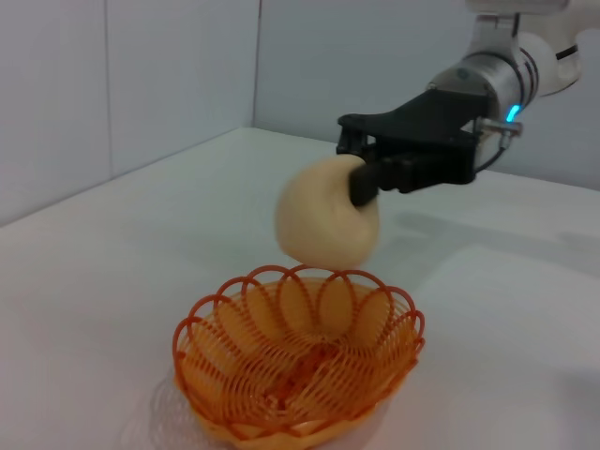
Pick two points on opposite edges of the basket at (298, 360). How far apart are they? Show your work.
Real size ≈ 14.2 cm
Opposite edges: (172, 357), (418, 357)
Size in pixels = 418 − 172 = 246 px
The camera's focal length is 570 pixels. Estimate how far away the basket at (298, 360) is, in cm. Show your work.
Distance from the camera = focal length × real size ÷ size in pixels = 570 × 14.2 ÷ 246 = 32.9 cm
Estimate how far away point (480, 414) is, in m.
0.364
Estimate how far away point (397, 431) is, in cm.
34.1
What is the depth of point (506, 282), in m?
0.543
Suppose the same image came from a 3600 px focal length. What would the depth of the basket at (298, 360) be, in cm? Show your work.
Distance from the camera = focal length × real size ÷ size in pixels = 3600 × 14.2 ÷ 246 = 207.8 cm
